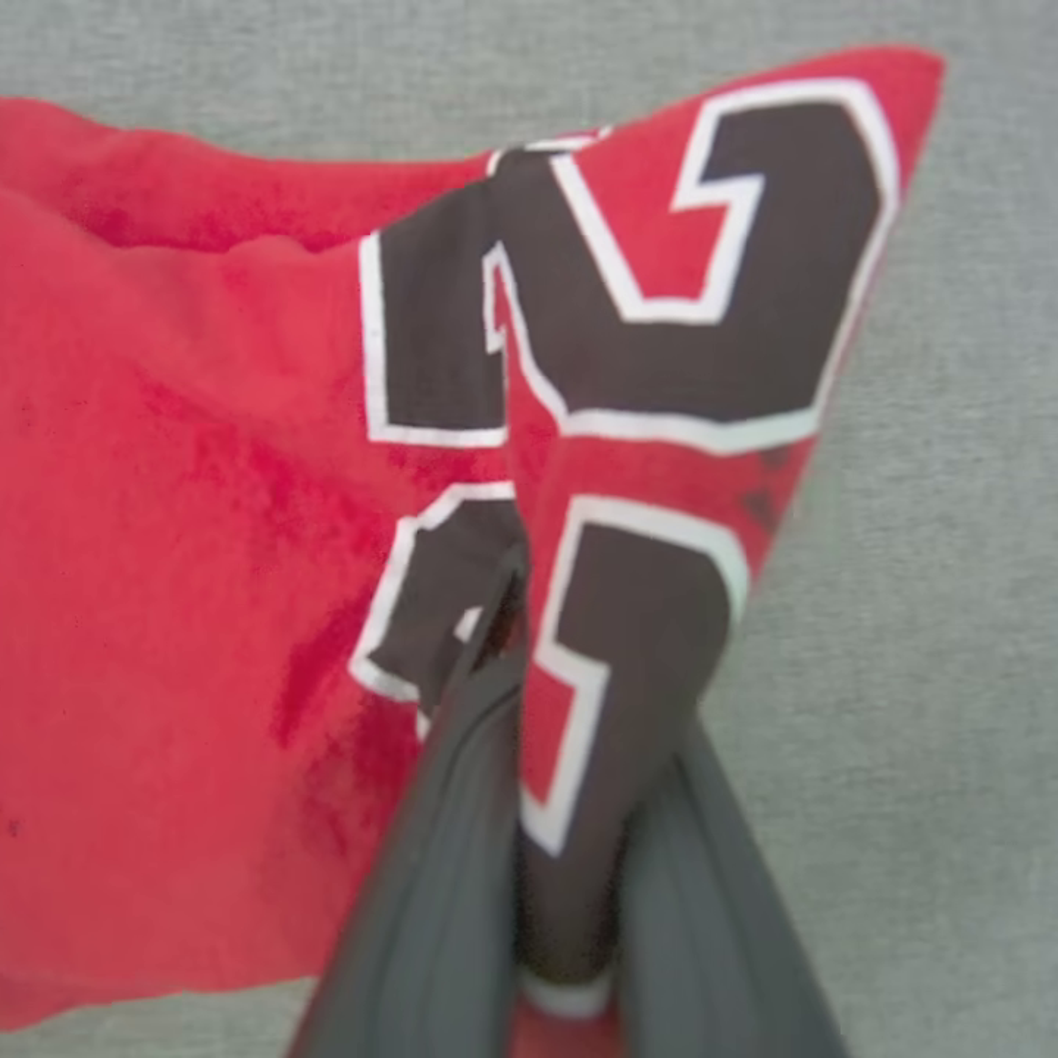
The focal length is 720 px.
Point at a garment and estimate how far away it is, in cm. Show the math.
Position in the image: (110, 409)
Endpoints: (270, 162), (287, 976)
Span in pixels = √((287 − 270)² + (976 − 162)²) = 814 px
Real span ≈ 16.1 cm
Distance = focal length × real span ÷ span in pixels = 720 × 16.1 ÷ 814 = 14.2 cm
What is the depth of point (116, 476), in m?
0.136
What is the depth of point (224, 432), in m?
0.137
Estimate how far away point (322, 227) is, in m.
0.147
